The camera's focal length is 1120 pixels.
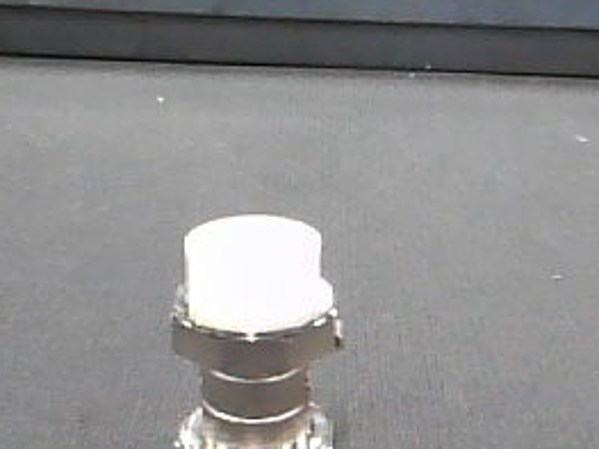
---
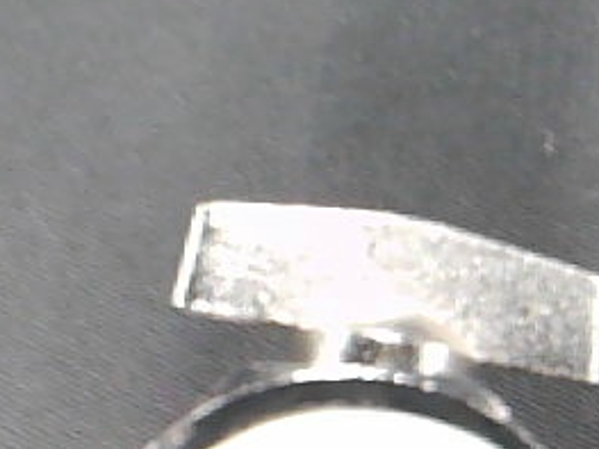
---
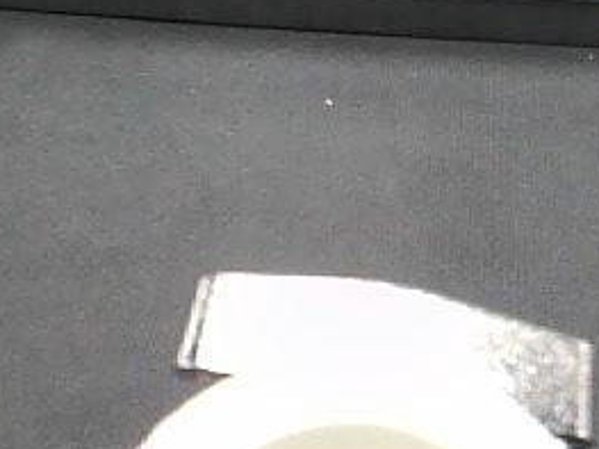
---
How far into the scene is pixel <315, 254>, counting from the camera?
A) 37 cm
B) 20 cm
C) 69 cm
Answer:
C
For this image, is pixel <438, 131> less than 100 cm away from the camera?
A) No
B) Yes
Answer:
B
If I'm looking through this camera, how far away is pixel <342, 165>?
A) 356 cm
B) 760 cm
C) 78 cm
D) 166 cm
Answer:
C
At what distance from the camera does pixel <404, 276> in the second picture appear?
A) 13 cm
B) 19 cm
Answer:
A
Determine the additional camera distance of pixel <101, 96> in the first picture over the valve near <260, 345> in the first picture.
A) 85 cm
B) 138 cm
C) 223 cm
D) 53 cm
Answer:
D
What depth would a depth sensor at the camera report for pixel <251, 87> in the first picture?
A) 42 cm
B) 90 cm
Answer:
B
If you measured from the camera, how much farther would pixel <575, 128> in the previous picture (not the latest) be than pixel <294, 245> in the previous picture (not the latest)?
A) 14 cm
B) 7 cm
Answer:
A
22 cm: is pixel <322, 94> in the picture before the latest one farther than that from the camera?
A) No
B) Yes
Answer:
B
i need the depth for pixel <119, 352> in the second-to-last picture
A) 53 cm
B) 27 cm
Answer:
B
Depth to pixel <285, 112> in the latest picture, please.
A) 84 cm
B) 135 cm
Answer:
A
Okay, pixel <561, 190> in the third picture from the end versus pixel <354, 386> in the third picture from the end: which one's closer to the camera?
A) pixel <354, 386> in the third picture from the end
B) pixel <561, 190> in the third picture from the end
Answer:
A
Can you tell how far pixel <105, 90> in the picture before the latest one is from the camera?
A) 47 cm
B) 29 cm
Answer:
B
